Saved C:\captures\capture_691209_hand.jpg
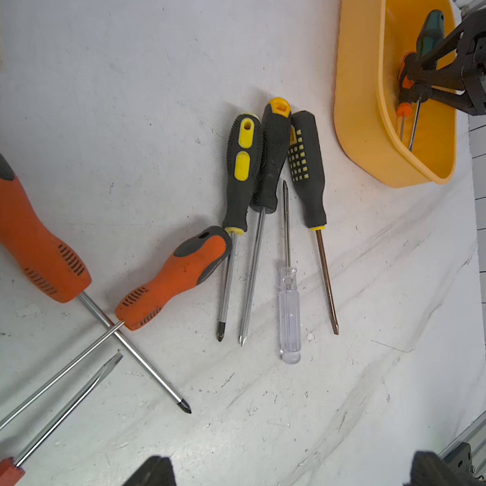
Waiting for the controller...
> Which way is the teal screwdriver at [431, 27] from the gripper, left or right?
Right.
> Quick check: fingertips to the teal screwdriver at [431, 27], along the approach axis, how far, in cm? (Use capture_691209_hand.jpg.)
About 33.7 centimeters.
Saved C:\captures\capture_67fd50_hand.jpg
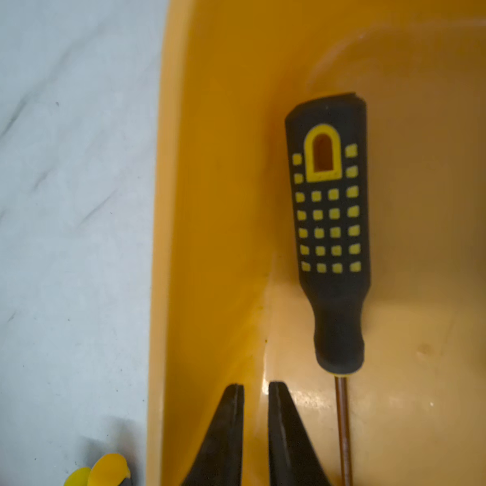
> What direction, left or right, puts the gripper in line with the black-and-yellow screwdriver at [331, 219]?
Right.
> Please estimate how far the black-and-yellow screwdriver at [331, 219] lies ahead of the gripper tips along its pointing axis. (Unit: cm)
About 1.8 centimeters.
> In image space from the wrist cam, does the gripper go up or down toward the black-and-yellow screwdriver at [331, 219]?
Up.
